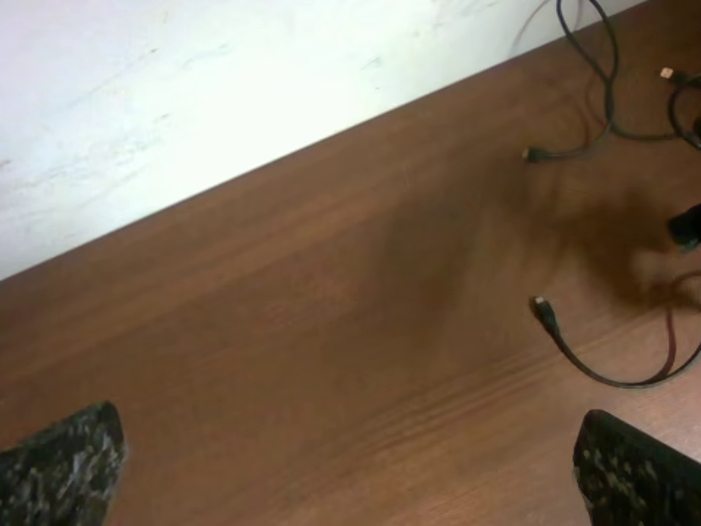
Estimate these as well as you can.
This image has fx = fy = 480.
Compute the depth of point column 181, row 266 in camera coordinates.
[A] 63.4 cm
[B] 41.9 cm
[C] 27.7 cm
=> [A]
Let me check the distance from point column 281, row 266 to point column 503, row 301.
[A] 46.7 cm
[B] 10.1 cm
[C] 28.0 cm
[D] 16.8 cm
=> [C]
Depth-wise, point column 88, row 88 or point column 284, row 358: which comes first?
[A] point column 88, row 88
[B] point column 284, row 358
=> [A]
